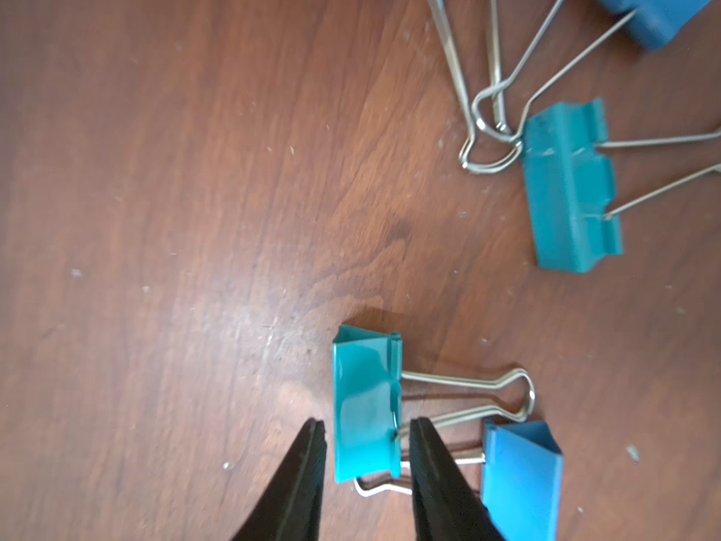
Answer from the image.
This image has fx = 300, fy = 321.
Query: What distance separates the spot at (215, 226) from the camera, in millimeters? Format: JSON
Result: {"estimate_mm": 127}
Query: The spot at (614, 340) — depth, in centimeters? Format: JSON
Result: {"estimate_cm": 11.9}
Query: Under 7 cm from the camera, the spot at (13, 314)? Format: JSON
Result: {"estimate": false}
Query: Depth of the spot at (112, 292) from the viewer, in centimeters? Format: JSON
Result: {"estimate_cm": 13.4}
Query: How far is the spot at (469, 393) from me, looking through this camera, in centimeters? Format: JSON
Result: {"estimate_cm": 12.7}
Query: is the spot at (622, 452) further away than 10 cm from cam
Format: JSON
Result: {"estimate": true}
